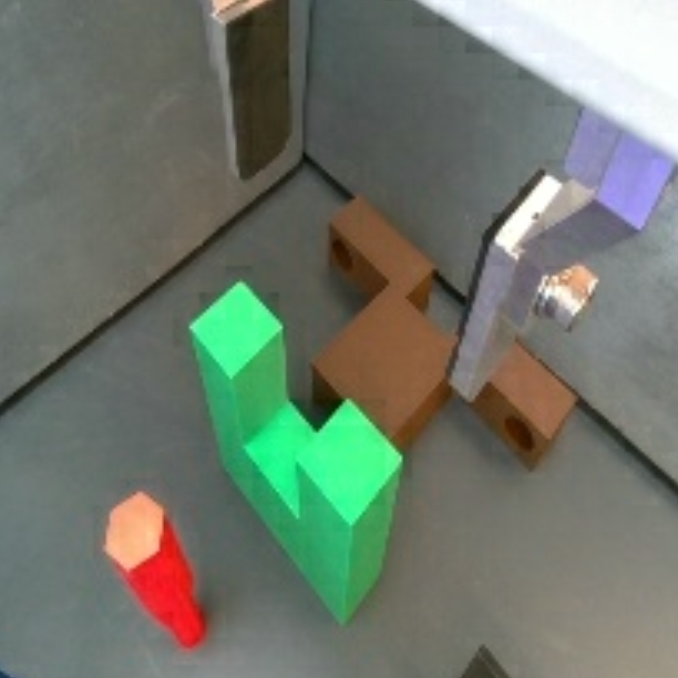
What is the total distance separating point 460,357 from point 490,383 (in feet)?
0.601

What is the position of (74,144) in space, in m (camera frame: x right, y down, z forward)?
(-0.174, -0.096, 0.336)

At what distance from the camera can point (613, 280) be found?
306mm

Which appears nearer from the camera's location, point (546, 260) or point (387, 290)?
point (546, 260)

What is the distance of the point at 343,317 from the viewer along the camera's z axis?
36.6 centimetres

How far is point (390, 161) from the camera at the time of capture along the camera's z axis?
0.385 metres

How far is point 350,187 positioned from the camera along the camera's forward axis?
0.418 metres

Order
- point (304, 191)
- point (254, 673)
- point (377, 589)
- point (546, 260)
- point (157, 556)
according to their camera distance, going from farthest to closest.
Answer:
point (304, 191)
point (377, 589)
point (254, 673)
point (157, 556)
point (546, 260)

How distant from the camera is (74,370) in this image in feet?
1.111

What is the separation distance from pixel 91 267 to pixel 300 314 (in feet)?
0.470

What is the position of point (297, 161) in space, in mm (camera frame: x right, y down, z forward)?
(-35, -112, 438)

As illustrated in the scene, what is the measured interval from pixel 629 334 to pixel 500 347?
0.722ft

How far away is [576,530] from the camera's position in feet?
0.974

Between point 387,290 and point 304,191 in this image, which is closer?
point 387,290

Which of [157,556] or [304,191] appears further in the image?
[304,191]

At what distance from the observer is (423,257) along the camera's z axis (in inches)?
13.92

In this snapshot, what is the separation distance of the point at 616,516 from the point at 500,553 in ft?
0.238

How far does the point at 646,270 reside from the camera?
0.951 ft

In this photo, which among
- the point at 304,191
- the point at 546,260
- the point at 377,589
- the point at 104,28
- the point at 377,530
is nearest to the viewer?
the point at 546,260

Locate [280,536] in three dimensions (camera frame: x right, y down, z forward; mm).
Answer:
(-31, 80, 279)

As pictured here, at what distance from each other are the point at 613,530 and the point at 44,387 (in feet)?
1.164

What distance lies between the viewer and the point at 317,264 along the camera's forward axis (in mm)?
389

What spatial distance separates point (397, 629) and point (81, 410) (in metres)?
0.217
